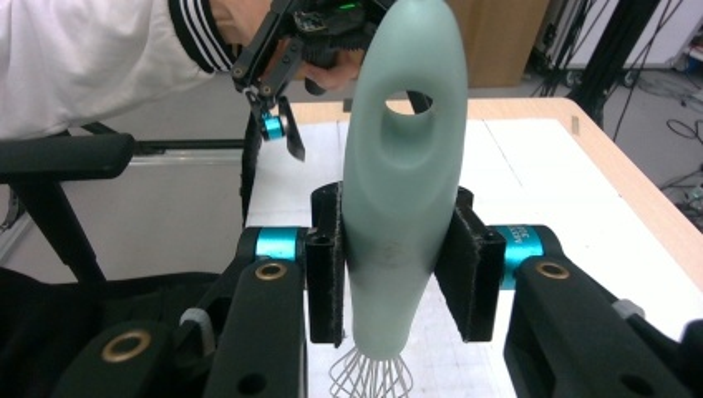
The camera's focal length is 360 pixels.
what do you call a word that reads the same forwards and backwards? A palindrome
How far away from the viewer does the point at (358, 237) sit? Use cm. ~8.7 cm
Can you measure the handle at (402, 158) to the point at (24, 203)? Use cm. ~71.2 cm
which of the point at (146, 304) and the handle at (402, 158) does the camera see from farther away The point at (146, 304)
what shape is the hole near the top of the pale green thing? Roughly oval
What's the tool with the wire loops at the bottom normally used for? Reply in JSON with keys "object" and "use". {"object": "whisk", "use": "beating or mixing food ingredients"}
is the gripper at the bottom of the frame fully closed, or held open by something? It's partly open, with its jaws held apart by the object between them.
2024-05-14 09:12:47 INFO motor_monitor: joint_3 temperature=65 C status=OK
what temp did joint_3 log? Joint_3 logged a temperature of 65 °C.
